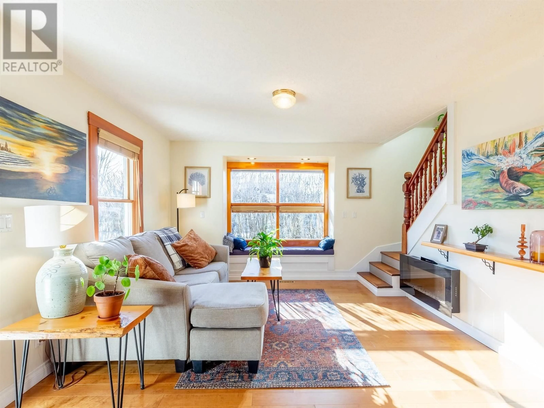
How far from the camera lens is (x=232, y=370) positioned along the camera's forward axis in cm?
195

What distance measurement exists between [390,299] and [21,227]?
3.95m

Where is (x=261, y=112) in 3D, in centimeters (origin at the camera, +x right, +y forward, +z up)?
(-13, 302, 110)

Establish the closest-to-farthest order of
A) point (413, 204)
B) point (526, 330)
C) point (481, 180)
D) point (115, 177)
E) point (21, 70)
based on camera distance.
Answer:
1. point (21, 70)
2. point (526, 330)
3. point (481, 180)
4. point (115, 177)
5. point (413, 204)

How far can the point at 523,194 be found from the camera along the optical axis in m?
2.01

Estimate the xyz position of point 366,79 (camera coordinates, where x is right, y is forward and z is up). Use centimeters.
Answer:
(84, 225, 110)

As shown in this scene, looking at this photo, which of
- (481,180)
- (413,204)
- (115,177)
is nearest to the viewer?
(481,180)

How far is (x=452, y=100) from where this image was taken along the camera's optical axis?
8.84ft

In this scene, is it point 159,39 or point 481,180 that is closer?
point 159,39

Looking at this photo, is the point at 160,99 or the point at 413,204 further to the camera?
the point at 413,204

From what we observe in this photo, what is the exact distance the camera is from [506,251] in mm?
2148

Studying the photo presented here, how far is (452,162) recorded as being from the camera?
9.02 ft

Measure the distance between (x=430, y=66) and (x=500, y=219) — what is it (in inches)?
57.2

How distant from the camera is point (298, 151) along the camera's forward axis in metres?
4.50

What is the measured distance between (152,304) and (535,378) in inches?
113

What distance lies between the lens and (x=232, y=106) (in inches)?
112

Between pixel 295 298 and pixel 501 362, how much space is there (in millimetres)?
2120

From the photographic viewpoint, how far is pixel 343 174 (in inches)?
177

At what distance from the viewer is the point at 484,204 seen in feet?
7.68

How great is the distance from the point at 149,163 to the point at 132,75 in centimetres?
162

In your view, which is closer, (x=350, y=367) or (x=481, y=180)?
(x=350, y=367)

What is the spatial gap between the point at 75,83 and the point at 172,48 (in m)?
1.05

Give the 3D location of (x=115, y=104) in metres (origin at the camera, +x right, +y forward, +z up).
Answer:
(-1.72, 2.77, 1.10)
